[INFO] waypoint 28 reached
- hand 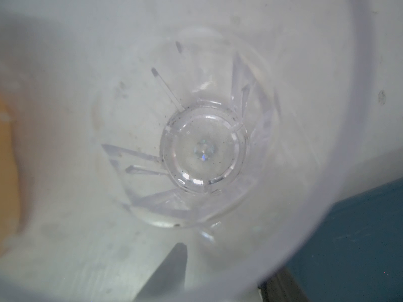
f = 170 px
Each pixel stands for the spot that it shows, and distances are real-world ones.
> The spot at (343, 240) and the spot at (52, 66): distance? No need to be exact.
0.24 metres
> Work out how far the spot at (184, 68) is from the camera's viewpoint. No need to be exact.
0.13 metres
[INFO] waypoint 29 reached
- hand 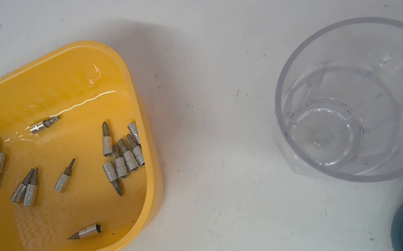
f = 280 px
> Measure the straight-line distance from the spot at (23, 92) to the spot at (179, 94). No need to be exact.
0.15 metres
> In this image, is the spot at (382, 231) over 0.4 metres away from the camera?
no
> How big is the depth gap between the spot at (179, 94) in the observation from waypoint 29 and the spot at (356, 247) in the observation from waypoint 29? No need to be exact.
0.04 metres
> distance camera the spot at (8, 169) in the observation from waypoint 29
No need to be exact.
0.27 metres
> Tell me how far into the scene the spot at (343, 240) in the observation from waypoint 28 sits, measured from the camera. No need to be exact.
0.10 metres
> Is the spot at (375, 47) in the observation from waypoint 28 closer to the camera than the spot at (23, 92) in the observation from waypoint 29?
yes
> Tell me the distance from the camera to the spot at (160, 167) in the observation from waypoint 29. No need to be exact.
0.26 metres
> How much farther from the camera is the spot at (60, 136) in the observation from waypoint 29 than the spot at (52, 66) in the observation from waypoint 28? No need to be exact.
0.13 metres
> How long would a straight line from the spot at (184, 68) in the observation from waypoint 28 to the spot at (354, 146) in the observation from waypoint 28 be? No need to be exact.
0.13 metres
